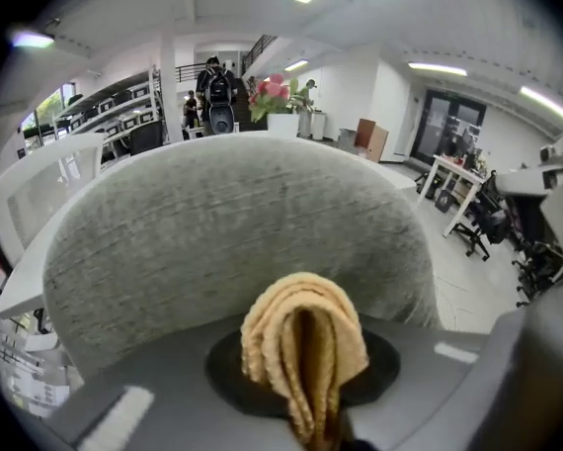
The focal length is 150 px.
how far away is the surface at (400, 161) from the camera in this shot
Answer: 3759 millimetres
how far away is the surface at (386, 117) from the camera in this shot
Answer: 2627 millimetres
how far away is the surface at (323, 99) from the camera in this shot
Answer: 3336 millimetres
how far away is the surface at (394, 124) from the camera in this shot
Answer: 2818 millimetres
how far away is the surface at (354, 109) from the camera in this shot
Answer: 2744 millimetres
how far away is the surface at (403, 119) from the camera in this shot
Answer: 2791 millimetres
